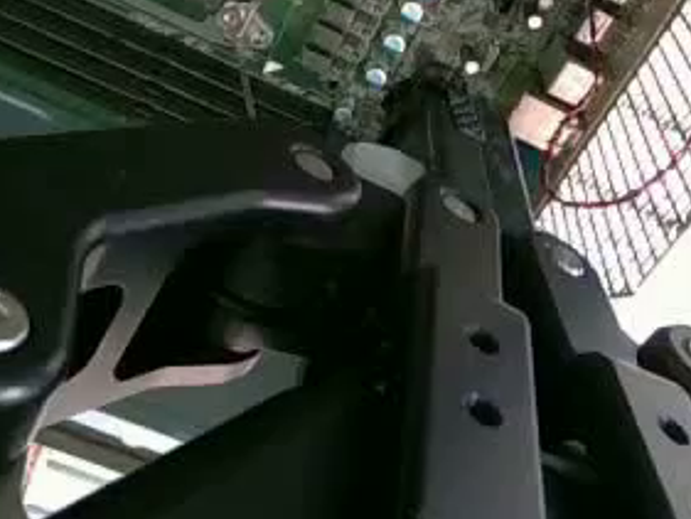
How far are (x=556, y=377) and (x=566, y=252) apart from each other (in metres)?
0.027

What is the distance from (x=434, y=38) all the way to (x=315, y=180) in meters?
0.257

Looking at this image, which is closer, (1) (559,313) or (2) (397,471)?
(2) (397,471)

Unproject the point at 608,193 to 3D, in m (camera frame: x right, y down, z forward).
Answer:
(0.080, -0.020, 0.294)

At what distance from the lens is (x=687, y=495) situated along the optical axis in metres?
0.087

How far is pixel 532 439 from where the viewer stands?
0.281ft

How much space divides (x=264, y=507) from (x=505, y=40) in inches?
11.97

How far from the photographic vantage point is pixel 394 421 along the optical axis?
8.5 centimetres

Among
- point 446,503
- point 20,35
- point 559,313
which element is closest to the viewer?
point 446,503

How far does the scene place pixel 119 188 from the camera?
3.80 inches

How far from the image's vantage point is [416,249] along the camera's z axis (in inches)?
4.30

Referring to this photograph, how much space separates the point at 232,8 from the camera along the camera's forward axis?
351mm

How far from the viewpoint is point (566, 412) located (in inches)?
4.16

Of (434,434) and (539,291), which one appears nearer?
(434,434)

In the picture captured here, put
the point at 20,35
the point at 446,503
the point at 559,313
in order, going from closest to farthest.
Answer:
the point at 446,503 → the point at 559,313 → the point at 20,35

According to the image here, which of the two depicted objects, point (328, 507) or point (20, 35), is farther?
point (20, 35)

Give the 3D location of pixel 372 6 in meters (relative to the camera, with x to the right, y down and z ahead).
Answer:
(0.010, -0.092, 0.350)

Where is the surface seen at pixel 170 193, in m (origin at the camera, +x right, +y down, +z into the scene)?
(-0.018, -0.007, 0.099)

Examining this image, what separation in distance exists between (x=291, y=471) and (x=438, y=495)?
13 millimetres

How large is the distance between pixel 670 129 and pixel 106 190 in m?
0.215

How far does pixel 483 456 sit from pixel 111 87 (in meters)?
0.323

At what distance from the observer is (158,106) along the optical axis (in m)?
0.380

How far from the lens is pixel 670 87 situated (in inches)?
11.39
